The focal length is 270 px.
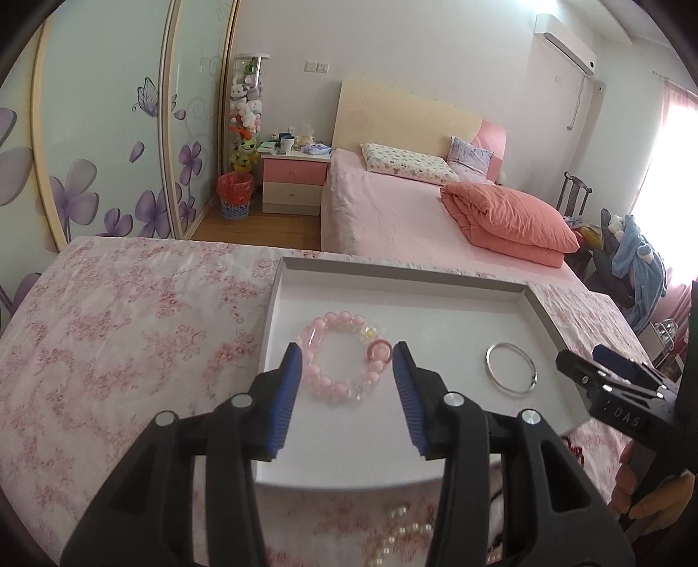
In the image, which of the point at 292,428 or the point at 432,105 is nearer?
the point at 292,428

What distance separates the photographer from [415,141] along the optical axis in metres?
1.863

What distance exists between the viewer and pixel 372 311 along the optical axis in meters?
0.274

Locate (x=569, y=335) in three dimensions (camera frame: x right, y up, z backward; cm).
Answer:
(34.3, -7.8, -30.5)

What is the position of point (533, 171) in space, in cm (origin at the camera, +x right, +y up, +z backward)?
(192.6, 117.9, -210.7)

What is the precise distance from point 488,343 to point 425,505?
0.625ft

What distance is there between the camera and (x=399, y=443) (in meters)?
0.175

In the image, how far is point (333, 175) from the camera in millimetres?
1525

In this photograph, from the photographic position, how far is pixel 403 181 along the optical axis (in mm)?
1584

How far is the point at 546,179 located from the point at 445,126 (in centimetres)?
143.7

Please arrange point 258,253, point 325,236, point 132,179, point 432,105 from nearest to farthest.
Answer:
point 258,253 < point 132,179 < point 325,236 < point 432,105

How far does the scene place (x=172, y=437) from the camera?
2.16 inches

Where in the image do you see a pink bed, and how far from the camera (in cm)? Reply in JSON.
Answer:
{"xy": [393, 218], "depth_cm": 116.2}

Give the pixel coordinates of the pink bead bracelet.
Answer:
(340, 360)

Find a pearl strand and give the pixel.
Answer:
[399, 537]

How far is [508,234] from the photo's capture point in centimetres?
103.2

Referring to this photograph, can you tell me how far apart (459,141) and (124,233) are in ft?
7.404

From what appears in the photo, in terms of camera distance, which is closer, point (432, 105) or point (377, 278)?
point (377, 278)

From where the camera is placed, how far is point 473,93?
1.634 m

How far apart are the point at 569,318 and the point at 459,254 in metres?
0.730
